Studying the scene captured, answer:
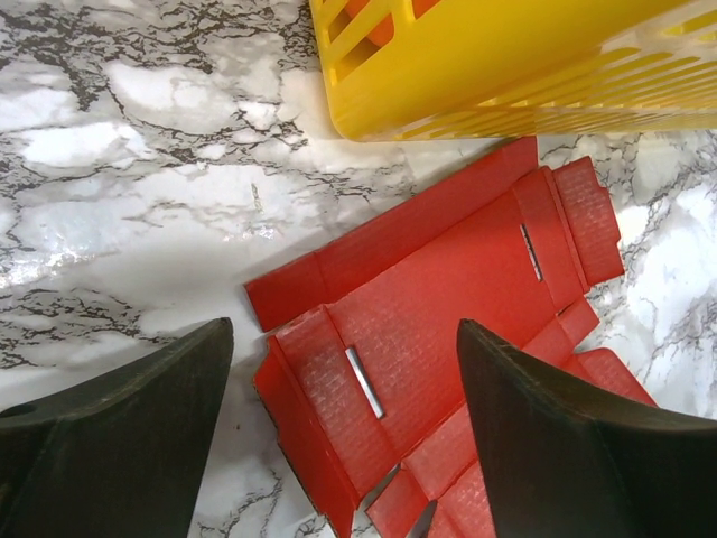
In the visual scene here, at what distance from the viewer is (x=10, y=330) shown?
122 mm

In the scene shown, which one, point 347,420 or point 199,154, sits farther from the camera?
point 347,420

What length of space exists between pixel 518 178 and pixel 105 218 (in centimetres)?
19.2

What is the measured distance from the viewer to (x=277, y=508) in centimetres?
16.1

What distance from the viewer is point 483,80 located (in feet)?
0.350

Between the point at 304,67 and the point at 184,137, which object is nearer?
the point at 184,137

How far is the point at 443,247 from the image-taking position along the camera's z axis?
204mm

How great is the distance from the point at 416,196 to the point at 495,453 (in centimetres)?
11.7

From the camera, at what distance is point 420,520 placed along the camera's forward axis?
19.1 centimetres

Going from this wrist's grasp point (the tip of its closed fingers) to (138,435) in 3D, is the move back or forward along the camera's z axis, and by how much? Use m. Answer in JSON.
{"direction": "back", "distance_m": 0.060}

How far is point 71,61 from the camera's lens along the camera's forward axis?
0.435 ft

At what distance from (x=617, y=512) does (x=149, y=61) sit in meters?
0.171

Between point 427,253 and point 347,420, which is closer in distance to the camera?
point 347,420

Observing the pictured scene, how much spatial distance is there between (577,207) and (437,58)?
171 millimetres

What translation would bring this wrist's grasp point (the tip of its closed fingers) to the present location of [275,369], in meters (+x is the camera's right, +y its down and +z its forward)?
(-0.025, 0.016, 0.010)

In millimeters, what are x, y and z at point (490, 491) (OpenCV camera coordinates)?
(34, 57, 114)

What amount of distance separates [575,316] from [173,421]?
22.5 cm

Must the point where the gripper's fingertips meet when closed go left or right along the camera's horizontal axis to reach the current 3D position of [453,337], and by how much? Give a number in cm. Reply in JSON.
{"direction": "right", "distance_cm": 4.9}

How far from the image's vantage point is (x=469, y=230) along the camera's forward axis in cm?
21.3

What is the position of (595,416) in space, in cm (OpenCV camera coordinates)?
(3.7, 2.3, 7.0)

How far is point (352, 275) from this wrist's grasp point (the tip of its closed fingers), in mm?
34

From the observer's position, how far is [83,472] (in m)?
0.072

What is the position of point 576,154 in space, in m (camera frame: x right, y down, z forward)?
(0.133, -0.074, 0.269)

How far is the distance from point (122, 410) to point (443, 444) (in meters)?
0.152

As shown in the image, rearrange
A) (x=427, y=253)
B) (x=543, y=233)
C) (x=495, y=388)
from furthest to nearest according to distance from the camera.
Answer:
1. (x=543, y=233)
2. (x=427, y=253)
3. (x=495, y=388)

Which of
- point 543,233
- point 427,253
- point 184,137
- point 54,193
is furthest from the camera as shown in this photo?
point 543,233

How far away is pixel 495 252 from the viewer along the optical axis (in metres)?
0.222
